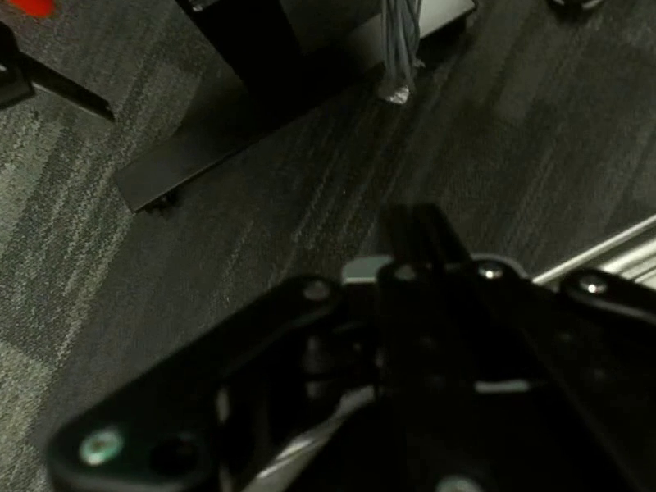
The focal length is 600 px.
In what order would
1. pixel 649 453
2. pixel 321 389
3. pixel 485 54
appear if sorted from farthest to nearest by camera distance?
pixel 485 54
pixel 321 389
pixel 649 453

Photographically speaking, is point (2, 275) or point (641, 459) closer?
point (641, 459)

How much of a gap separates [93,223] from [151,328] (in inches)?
8.72

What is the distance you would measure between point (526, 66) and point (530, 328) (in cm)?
100.3

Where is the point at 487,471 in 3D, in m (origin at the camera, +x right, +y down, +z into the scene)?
(0.019, 0.027, 0.071)

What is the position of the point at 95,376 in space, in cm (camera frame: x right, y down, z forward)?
(-42.4, 23.8, 110.6)

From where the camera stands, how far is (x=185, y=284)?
1.082m

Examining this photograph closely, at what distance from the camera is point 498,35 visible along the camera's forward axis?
1013 mm

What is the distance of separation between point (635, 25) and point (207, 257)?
82.4 centimetres

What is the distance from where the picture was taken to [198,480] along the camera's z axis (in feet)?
0.283

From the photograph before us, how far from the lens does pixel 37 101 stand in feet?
3.688

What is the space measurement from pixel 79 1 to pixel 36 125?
24.6 cm

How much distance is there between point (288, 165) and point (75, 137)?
0.406 metres

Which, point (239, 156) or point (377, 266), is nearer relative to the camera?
point (377, 266)

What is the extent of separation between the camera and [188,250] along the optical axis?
1.081 metres

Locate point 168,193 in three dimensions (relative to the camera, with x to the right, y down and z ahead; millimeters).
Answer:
(-266, -89, 1002)

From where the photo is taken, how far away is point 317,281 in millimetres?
127

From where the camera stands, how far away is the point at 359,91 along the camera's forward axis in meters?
1.041

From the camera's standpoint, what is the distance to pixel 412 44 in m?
0.614

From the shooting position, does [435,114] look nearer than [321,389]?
No

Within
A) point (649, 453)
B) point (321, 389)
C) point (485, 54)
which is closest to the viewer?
point (649, 453)

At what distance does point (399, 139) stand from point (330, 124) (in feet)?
0.404

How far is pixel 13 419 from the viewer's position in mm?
1128
